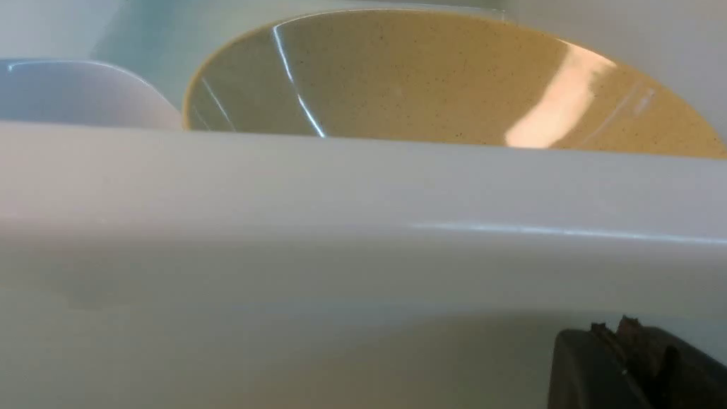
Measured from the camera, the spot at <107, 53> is 0.48 meters away.
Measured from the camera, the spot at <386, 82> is 0.35 meters away.
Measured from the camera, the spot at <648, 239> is 0.11 meters away.
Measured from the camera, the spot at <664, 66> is 0.34 meters away.
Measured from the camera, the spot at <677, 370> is 0.09 meters away.
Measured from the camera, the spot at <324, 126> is 0.34 meters away.
